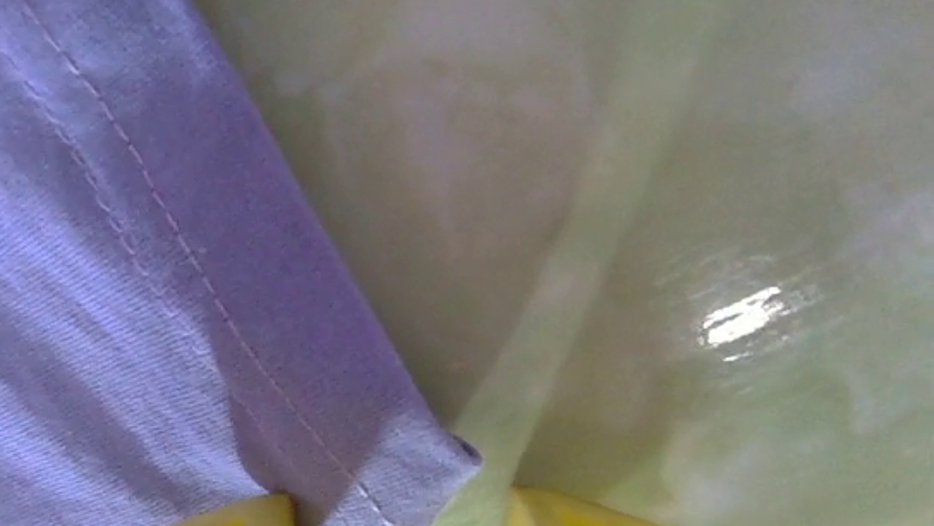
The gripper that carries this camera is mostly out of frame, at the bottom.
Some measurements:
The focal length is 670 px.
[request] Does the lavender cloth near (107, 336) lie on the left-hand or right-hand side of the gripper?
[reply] left
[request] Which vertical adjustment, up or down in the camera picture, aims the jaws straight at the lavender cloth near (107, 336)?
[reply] up
